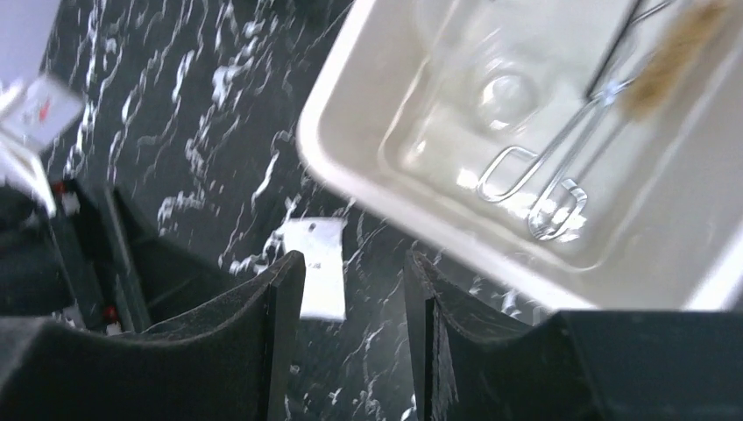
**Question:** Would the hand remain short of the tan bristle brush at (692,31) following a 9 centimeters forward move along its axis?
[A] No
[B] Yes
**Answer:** B

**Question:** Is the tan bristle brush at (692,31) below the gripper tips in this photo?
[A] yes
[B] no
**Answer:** B

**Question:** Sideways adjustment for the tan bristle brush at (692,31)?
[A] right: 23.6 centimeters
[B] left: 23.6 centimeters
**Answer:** A

